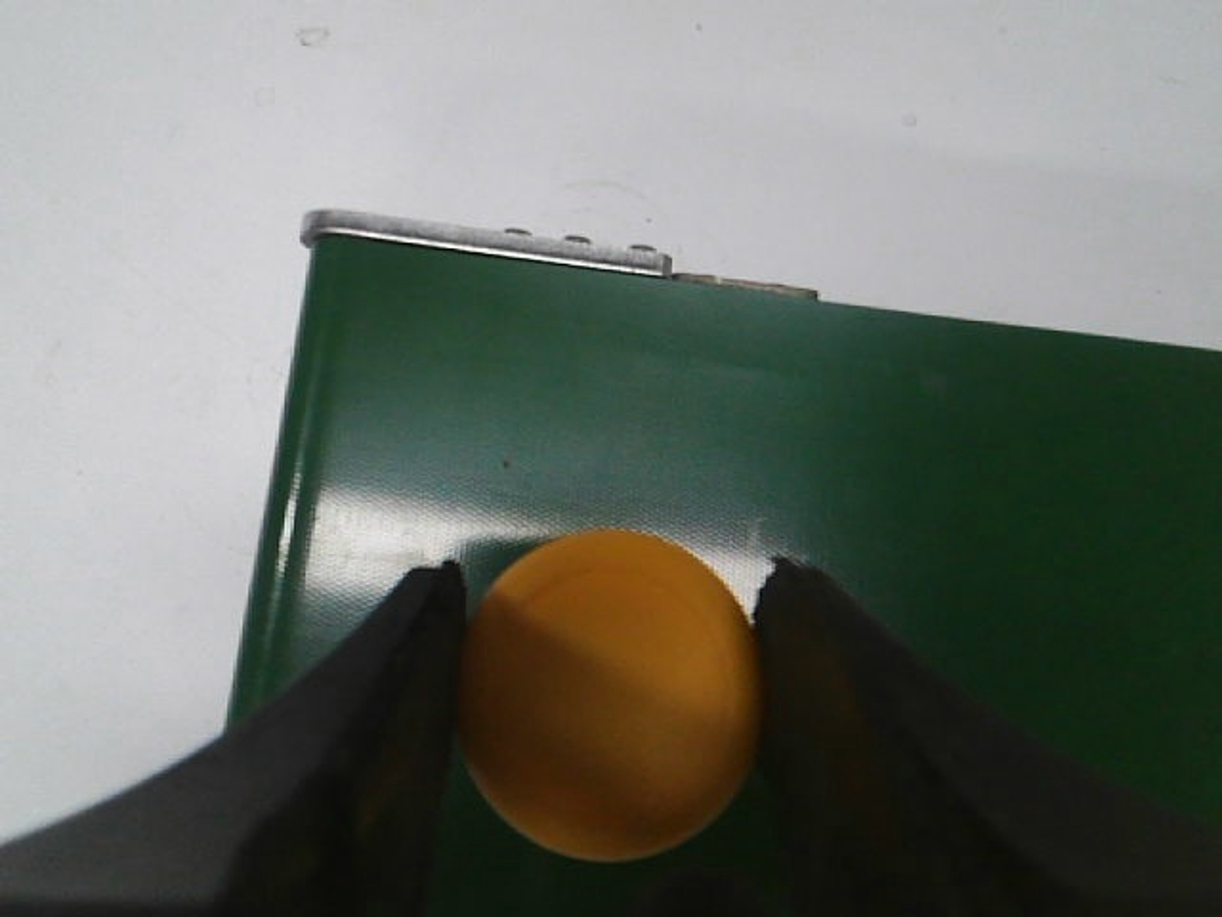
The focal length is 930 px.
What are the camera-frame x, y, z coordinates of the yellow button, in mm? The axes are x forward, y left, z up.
(118, 1, -36)
